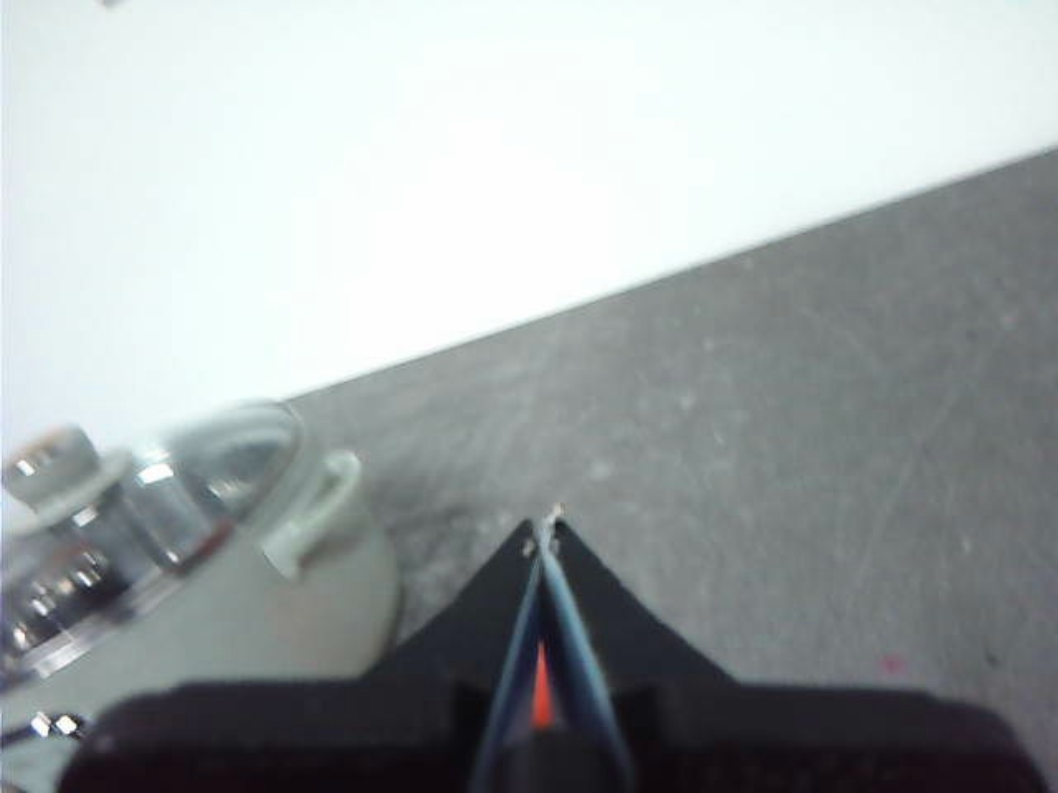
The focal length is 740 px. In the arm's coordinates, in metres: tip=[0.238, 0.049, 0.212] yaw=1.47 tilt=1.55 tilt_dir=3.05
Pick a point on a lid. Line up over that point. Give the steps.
Lid: at (101, 569)
Spot straight below the gripper: below the image
Gap right in the image ≈ -0.327 m
Gap up in the image ≈ 0.276 m
Image right, in the arm's axes = (cos(yaw), sin(yaw)) = (cos(1.47), sin(1.47)) = (0.101, 0.995)
Image up, in the arm's axes = (-sin(yaw), cos(yaw)) = (-0.995, 0.101)
Move = gap right · image right + gap up · image up = -0.327 · (0.101, 0.995) + 0.276 · (-0.995, 0.101) = (-0.308, -0.297) m
Target = tip + move = (0.238, 0.049) + (-0.308, -0.297) = (-0.070, -0.248) m
Length of the move = √((-0.308)² + (-0.297)²) = 0.428 m
Lined up before the move (within 0.02 m)? 0.428 ≥ 0.02, so no
